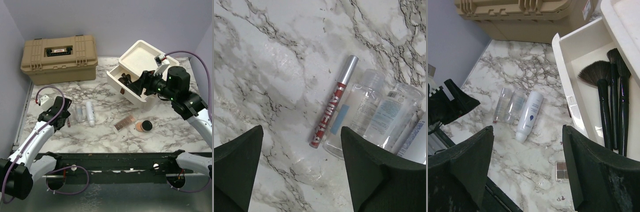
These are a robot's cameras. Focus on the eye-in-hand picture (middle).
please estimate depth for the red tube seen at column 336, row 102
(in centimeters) approximately 23.1 centimetres
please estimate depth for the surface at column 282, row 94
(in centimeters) approximately 22.9 centimetres
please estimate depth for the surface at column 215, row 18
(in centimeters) approximately 20.4 centimetres
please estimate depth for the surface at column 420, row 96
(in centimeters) approximately 24.0 centimetres
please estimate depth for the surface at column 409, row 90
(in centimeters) approximately 23.2 centimetres
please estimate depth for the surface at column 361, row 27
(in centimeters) approximately 23.9 centimetres
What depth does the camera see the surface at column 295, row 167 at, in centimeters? approximately 24.3 centimetres
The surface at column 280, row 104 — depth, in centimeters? approximately 23.0 centimetres
